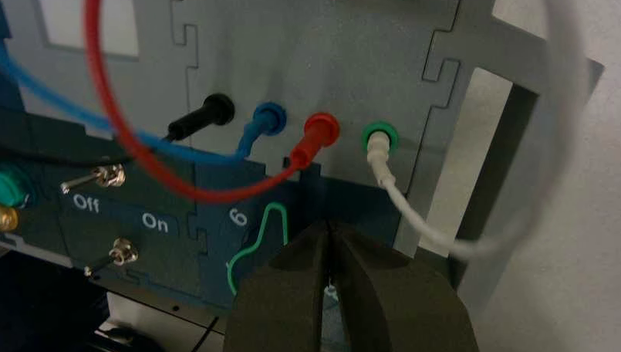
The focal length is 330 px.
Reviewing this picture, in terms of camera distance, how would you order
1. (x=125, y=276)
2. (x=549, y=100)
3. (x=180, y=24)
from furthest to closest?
(x=125, y=276), (x=180, y=24), (x=549, y=100)

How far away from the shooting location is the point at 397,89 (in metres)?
0.120

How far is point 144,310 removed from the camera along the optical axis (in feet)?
1.678

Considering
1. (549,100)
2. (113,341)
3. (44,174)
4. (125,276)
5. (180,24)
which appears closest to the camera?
(549,100)

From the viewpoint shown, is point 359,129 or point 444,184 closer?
point 359,129

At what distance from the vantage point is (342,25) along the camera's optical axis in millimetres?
116

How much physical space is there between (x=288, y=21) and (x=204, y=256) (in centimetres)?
13.1

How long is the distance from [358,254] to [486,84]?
5.82 inches

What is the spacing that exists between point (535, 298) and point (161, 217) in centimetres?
26.0

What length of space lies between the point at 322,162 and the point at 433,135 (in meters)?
0.045

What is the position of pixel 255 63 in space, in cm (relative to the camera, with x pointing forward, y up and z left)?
(13.0, 4.5, 2.2)

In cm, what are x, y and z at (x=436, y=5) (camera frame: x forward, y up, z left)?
(10.6, 5.6, -4.1)

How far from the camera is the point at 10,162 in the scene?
19.3 centimetres

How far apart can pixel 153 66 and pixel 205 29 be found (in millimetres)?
32

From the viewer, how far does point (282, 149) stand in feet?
0.469

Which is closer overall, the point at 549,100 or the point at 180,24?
the point at 549,100

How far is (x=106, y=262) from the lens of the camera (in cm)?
18.9

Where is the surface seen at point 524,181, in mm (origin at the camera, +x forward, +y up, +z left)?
(121, -2, -80)

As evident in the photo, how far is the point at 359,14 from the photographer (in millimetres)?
113

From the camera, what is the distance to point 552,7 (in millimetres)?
163

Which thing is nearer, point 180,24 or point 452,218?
point 180,24

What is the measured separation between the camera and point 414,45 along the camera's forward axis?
0.113m

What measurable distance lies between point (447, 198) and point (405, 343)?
0.563ft
